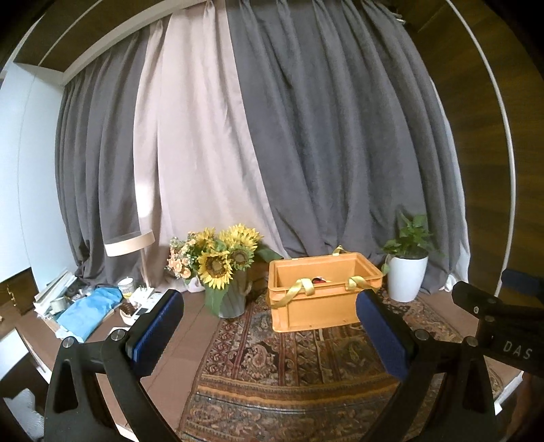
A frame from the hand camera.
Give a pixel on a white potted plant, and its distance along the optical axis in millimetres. (406,275), 515 millimeters
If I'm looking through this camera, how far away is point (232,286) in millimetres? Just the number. 559
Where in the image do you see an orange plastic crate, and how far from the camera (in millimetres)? (316,306), 495 millimeters
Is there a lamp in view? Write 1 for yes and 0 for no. 1
